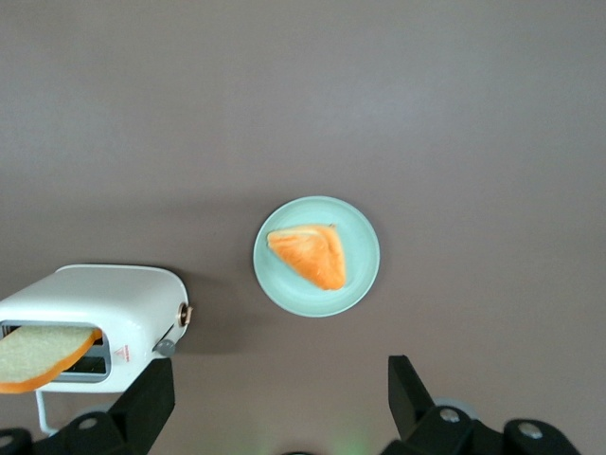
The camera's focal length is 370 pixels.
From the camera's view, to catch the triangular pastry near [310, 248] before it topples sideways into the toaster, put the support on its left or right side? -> left
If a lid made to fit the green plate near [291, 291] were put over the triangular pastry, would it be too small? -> no
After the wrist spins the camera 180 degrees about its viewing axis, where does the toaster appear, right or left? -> right
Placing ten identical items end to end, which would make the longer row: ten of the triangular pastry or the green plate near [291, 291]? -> the green plate
